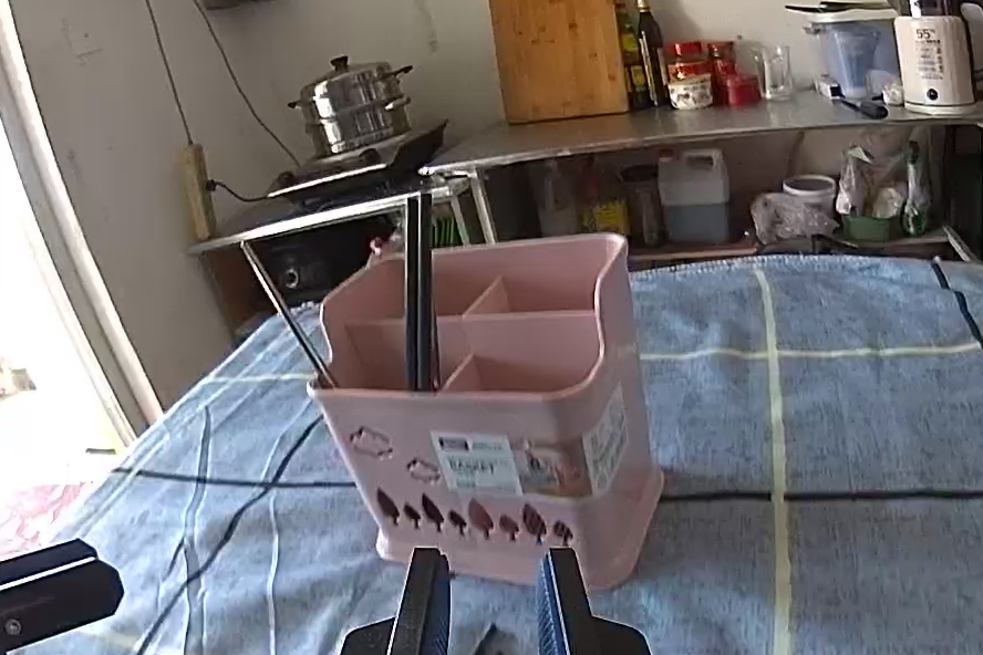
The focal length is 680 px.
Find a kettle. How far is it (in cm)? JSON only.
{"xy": [937, 64], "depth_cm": 87.0}
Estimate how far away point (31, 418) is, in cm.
281.7
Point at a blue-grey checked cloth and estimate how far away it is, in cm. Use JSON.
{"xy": [907, 529], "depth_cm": 28.0}
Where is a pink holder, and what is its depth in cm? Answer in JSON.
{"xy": [531, 449], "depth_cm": 28.2}
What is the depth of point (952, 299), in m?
0.435
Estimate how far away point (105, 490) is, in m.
0.516
